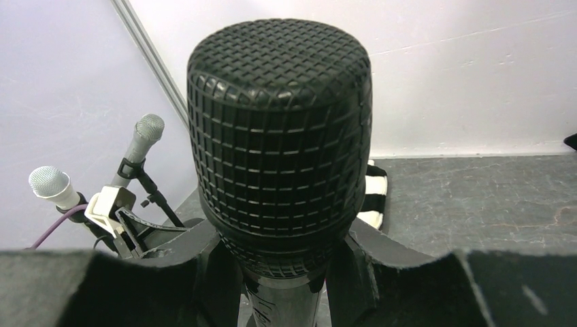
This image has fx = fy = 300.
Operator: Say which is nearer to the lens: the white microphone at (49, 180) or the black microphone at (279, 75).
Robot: black microphone
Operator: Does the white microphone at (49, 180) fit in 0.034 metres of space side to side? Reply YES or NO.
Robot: NO.
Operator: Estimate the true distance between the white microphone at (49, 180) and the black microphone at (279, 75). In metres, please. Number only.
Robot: 0.539
